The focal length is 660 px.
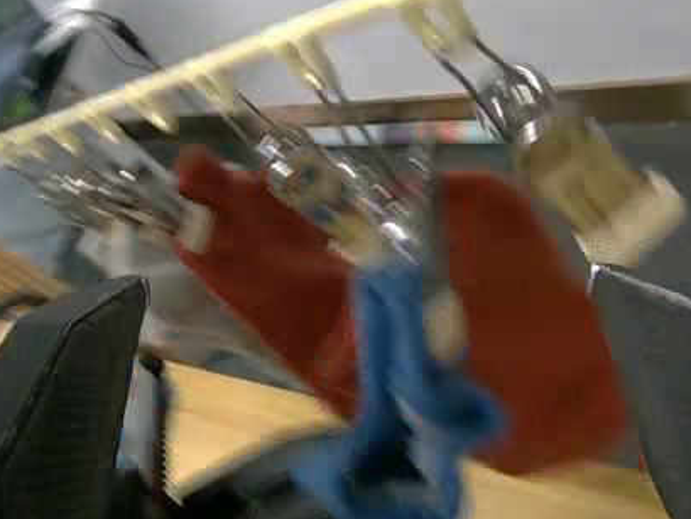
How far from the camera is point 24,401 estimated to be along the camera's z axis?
66mm

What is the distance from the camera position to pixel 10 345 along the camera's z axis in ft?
0.24

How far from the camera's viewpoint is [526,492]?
320mm

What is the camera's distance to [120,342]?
95 millimetres

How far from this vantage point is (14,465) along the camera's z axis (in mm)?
62

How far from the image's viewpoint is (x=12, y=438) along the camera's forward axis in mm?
63

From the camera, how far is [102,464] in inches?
3.40

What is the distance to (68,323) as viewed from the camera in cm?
7.8
